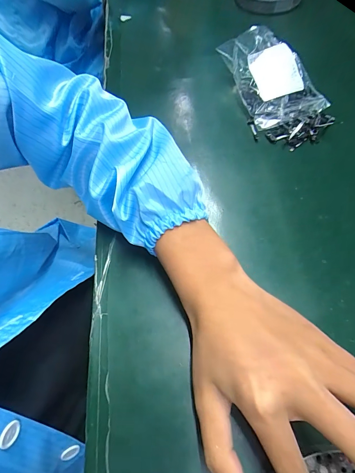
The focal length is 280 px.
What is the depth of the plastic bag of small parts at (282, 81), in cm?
34.8
